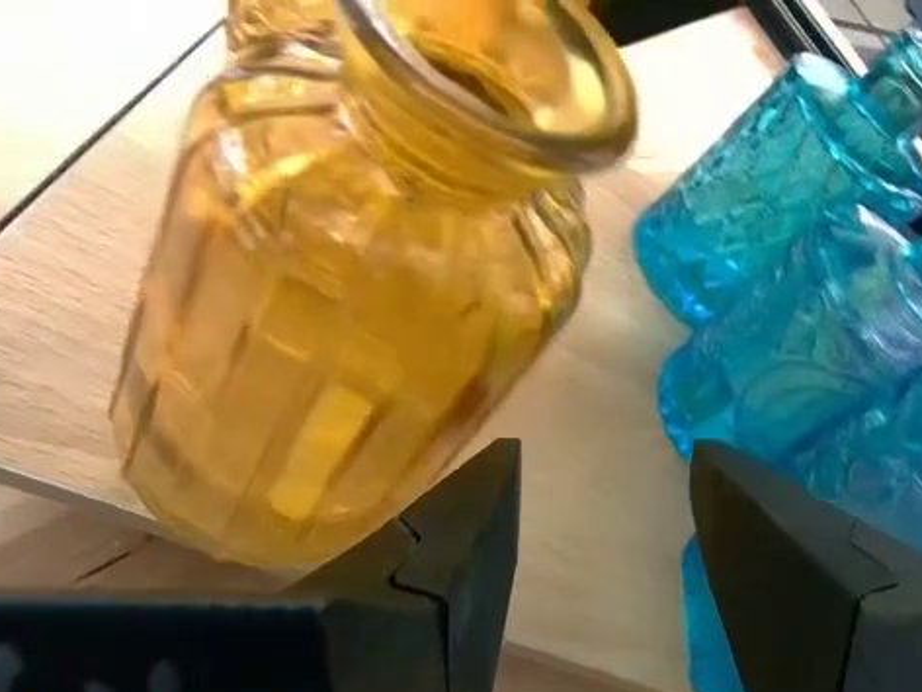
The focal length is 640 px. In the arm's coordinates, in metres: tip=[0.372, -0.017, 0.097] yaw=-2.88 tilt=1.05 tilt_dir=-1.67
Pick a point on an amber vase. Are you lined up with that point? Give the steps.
Amber vase: pixel (358, 313)
Where the gripper would land if lowered vertically: (463, 558)
Gap right in the image ≈ -0.048 m
Gap up in the image ≈ 0.009 m
Image right, in the arm's axes = (cos(yaw), sin(yaw)) = (cos(-2.88), sin(-2.88)) = (-0.966, -0.259)
Image up, in the arm's axes = (-sin(yaw), cos(yaw)) = (0.259, -0.966)
Move = gap right × image right + gap up × image up = -0.048 × (-0.966, -0.259) + 0.009 × (0.259, -0.966) = (0.049, 0.004) m
Goal = tip + move = (0.372, -0.017) + (0.049, 0.004) = (0.421, -0.013) m
Distance to move = √(0.049² + 0.004²) = 0.049 m
Lined up (within 0.02 m)? 0.049 ≥ 0.02, so no
